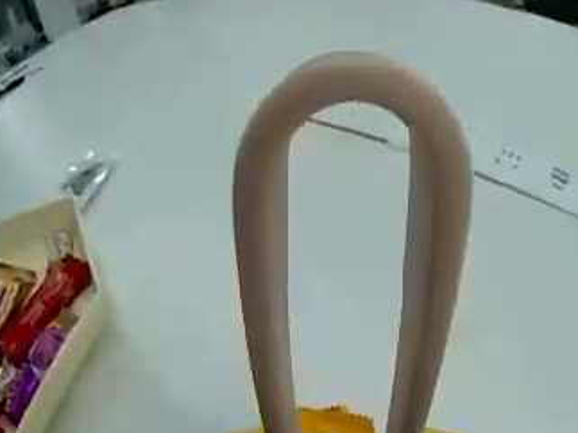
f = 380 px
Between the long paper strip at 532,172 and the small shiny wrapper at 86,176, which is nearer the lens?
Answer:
The long paper strip is nearer.
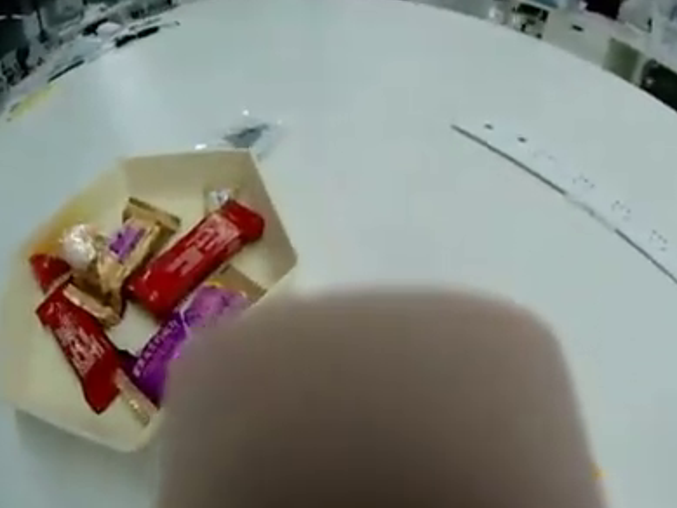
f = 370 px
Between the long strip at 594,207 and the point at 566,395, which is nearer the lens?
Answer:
The point at 566,395 is nearer.
